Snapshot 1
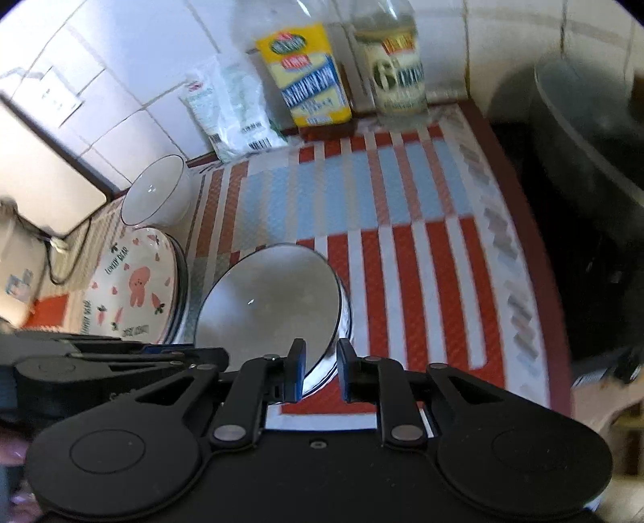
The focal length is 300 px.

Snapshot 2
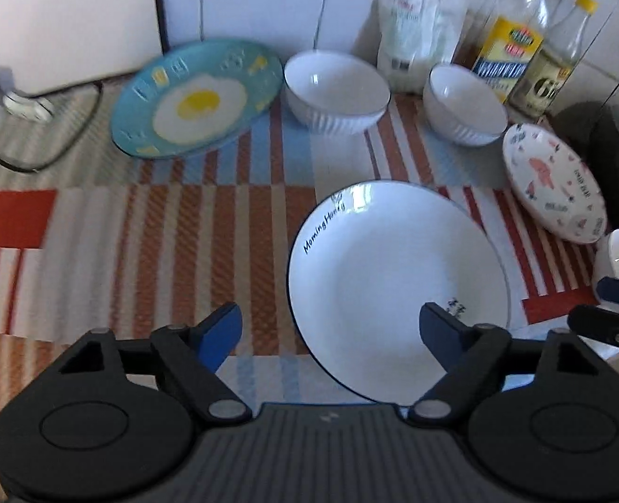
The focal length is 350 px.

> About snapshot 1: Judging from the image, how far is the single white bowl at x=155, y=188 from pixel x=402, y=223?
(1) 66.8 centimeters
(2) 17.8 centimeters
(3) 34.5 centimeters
3
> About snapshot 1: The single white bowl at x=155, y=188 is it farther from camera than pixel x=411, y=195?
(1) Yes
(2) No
1
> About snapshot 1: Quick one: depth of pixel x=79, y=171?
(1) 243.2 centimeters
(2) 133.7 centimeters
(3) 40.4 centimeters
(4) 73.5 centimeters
3
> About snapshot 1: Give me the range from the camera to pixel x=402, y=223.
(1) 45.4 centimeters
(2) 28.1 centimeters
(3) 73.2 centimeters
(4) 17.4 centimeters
2
